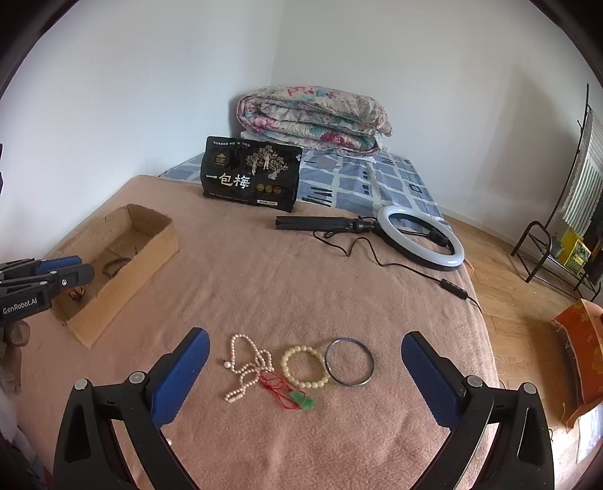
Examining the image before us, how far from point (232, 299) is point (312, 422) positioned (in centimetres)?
20.4

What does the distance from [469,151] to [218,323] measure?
5.847 feet

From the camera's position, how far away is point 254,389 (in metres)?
0.24

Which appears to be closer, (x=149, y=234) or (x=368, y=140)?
(x=149, y=234)

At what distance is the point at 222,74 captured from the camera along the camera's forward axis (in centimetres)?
75.8

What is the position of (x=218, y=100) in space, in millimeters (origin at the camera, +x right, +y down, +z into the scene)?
(-393, -744, 828)

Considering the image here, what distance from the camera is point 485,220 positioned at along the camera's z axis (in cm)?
144.0

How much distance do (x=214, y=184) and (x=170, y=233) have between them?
214 mm

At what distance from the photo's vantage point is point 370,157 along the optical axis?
1077mm

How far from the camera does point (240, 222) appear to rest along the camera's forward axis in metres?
0.48

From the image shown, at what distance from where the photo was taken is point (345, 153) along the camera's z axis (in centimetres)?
103.1

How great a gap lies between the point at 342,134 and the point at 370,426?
111.5 cm

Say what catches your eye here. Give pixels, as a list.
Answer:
- pearl necklace (245, 364)

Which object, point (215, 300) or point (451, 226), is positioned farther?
point (451, 226)

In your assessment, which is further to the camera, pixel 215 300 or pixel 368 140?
pixel 368 140

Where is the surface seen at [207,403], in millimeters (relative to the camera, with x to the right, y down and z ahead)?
(-109, 160, 211)

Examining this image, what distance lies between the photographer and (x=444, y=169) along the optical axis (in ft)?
4.36

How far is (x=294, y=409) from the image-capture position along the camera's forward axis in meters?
0.22
